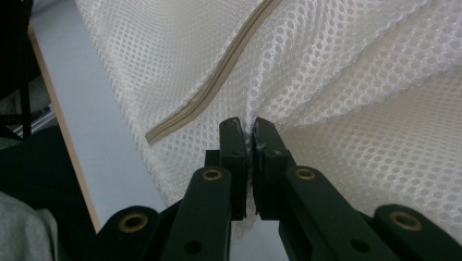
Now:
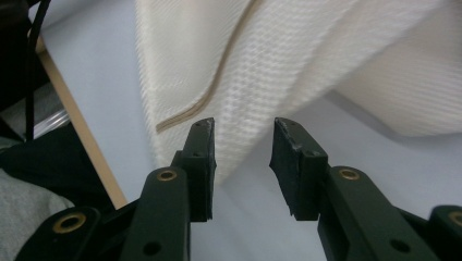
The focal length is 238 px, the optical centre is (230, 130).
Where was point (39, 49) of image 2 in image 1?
[30, 33]
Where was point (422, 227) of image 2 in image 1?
on the gripper
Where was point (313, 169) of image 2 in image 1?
on the gripper
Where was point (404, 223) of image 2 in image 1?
on the gripper
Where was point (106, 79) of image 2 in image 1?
[96, 80]
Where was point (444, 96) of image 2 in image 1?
out of view
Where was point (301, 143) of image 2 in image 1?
on the gripper
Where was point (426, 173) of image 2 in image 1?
out of view
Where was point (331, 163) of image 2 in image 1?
hidden
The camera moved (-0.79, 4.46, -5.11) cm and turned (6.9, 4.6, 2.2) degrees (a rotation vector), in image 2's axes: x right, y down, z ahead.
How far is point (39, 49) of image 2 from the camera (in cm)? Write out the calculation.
In image 1: (30, 33)
Lens distortion: small
With the camera's turn undone = (30, 33) rotated by (-6.9, -4.6, -2.2) degrees = (1, 67)
Shift in x = 1 - 39 = -38 px
Pixels from centre = 1 - 230 = -229 px
Depth = (focal length * move right - pixels from centre * move ahead) / shift = (238 * (-0.79) - (-229) * (-5.11)) / (-38) = (-188.02 - 1170.19) / (-38) = -1358.21 / (-38) = 35.7 cm
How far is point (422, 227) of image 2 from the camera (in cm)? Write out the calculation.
In image 1: it moves with the camera, so can't triangulate
Estimated depth: about 6.0 cm
